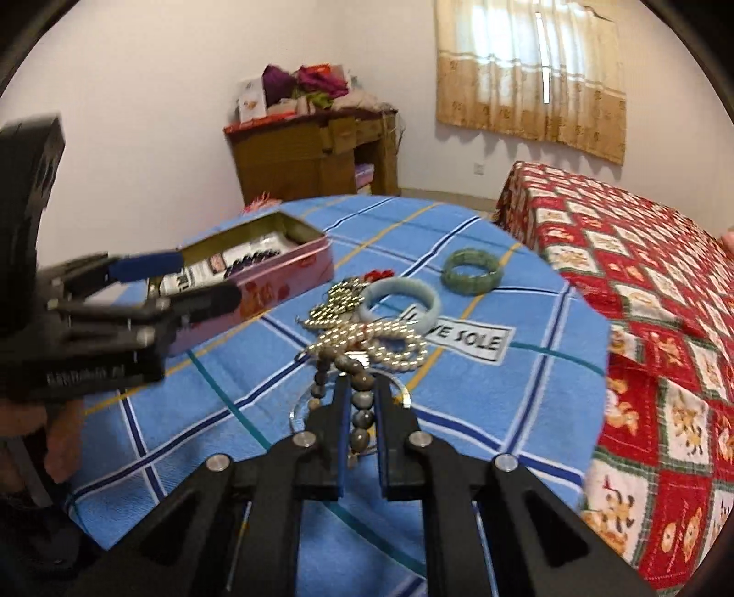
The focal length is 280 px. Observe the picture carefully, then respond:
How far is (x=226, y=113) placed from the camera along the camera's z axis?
111.0cm

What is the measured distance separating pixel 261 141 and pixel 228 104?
0.351m

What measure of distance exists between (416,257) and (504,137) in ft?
6.711

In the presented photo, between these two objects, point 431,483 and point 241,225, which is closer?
point 431,483

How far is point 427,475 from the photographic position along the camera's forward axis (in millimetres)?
62

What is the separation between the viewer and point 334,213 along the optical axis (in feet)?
1.424

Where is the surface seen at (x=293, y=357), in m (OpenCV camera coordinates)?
(-0.050, 0.034, 0.212)

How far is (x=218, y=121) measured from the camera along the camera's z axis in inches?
42.89

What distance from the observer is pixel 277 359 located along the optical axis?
0.213m

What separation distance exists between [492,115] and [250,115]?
1579mm

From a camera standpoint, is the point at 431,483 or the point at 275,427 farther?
the point at 275,427

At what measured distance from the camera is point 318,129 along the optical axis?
1.040m

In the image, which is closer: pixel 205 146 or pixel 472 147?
pixel 205 146

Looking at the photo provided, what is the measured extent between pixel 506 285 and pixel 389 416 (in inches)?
8.56

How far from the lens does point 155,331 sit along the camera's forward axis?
8.2cm

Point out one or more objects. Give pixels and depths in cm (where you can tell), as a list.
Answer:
- green bangle (472, 271)
- pale blue bangle (399, 301)
- cloth label (463, 340): 20.6 cm
- blue checked tablecloth (481, 413): 14.9 cm
- thin metal ring (403, 390)
- wooden cabinet (316, 156): 113.1 cm

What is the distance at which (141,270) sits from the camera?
0.149 metres

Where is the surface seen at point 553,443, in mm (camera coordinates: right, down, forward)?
(108, 72, 116)
